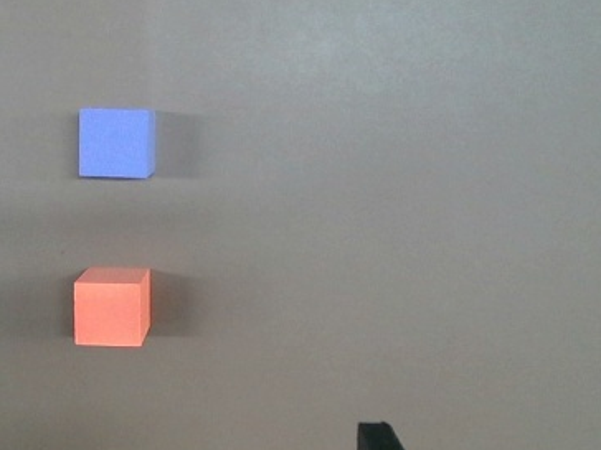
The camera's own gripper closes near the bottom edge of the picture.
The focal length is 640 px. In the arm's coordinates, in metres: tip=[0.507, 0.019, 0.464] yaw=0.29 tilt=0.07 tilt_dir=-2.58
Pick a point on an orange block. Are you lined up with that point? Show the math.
Orange block: pixel (111, 295)
Spot straight below the gripper: (229, 200)
Offset right in the picture ≈ -0.105 m
Offset up in the picture ≈ -0.079 m
Picture right, in the arm's axes = (cos(yaw), sin(yaw)) = (cos(0.29), sin(0.29)) = (0.958, 0.286)
Picture up, in the arm's axes = (-sin(yaw), cos(yaw)) = (-0.286, 0.958)
Move = offset right * picture right + offset up * picture up = -0.105 * (0.958, 0.286) + (-0.079) * (-0.286, 0.958) = (-0.078, -0.106) m
Goal = tip + move = (0.507, 0.019) + (-0.078, -0.106) = (0.429, -0.087) m
Distance to move = sqrt((-0.078)^2 + (-0.106)^2) = 0.132 m
Lined up (within 0.02 m)? 0.132 >= 0.02, so no
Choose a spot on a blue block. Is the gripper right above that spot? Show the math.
Blue block: pixel (118, 139)
Spot straight below the gripper: (229, 200)
Offset right in the picture ≈ -0.094 m
Offset up in the picture ≈ 0.063 m
Picture right, in the arm's axes = (cos(yaw), sin(yaw)) = (cos(0.29), sin(0.29)) = (0.958, 0.286)
Picture up, in the arm's axes = (-sin(yaw), cos(yaw)) = (-0.286, 0.958)
Move = offset right * picture right + offset up * picture up = -0.094 * (0.958, 0.286) + 0.063 * (-0.286, 0.958) = (-0.108, 0.033) m
Goal = tip + move = (0.507, 0.019) + (-0.108, 0.033) = (0.399, 0.052) m
Distance to move = sqrt((-0.108)^2 + 0.033^2) = 0.113 m
Lined up (within 0.02 m)? 0.113 >= 0.02, so no
